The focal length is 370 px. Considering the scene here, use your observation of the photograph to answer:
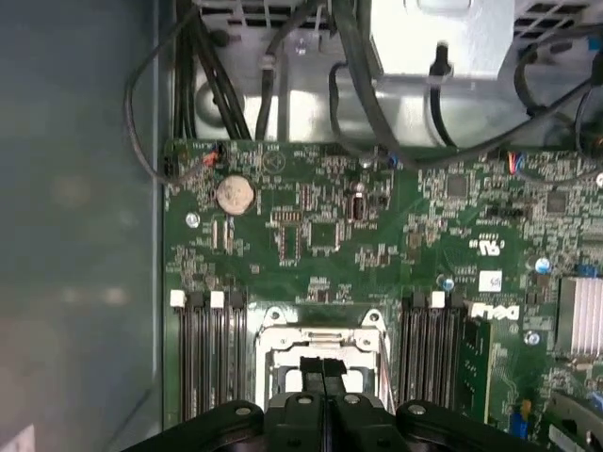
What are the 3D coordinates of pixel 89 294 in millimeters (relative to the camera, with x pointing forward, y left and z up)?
(138, 79, -24)

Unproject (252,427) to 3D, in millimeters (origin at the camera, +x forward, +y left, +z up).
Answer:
(104, 14, -55)

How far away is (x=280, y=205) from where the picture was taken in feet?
0.685

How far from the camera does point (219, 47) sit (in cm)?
21.8

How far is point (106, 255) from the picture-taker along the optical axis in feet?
0.495

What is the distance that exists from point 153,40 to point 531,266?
0.798ft

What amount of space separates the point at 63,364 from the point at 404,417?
0.364 ft

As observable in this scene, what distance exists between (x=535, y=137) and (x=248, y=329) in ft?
0.673

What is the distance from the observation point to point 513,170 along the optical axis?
0.637 feet

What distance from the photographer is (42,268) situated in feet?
0.361

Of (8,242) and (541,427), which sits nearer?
(8,242)

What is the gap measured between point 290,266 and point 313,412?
0.358ft

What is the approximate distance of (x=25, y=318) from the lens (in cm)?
10.3

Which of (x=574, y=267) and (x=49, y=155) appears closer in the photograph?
(x=49, y=155)

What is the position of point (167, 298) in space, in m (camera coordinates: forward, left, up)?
(0.208, 0.075, -0.038)

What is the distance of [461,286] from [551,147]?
99mm

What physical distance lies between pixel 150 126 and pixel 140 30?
0.044m

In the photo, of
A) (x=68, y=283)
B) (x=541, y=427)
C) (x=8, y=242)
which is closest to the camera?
(x=8, y=242)

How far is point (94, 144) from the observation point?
13.8cm

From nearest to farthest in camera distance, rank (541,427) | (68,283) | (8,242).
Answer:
(8,242) → (68,283) → (541,427)

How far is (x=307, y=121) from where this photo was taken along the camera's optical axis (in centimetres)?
22.0

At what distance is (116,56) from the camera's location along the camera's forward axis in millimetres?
152

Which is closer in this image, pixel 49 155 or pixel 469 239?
pixel 49 155
